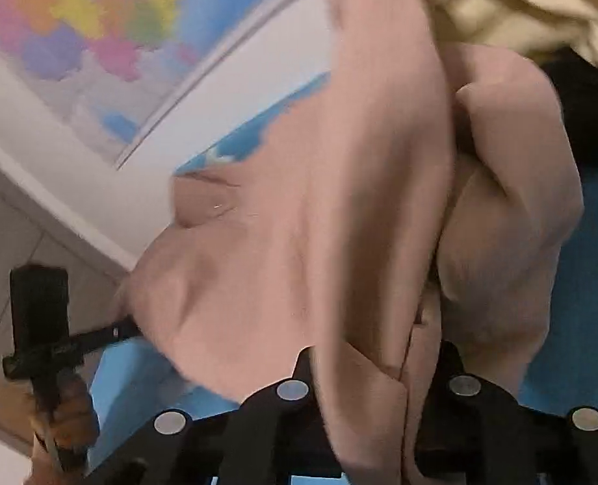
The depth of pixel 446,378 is 3.4 in.
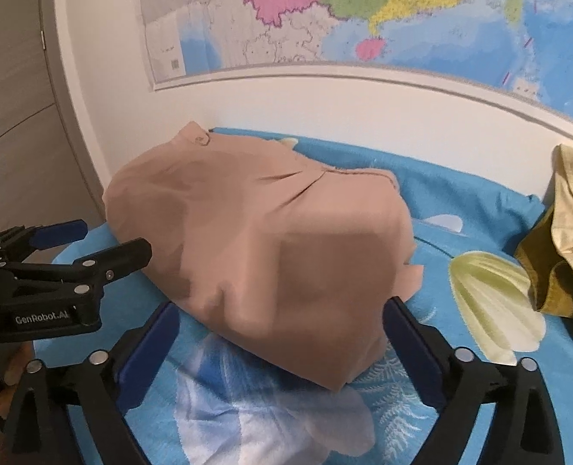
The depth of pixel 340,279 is 6.4 in.
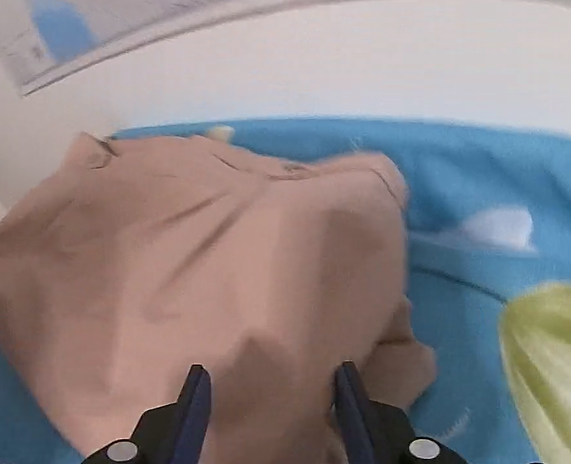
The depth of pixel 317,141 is 12.0 in.
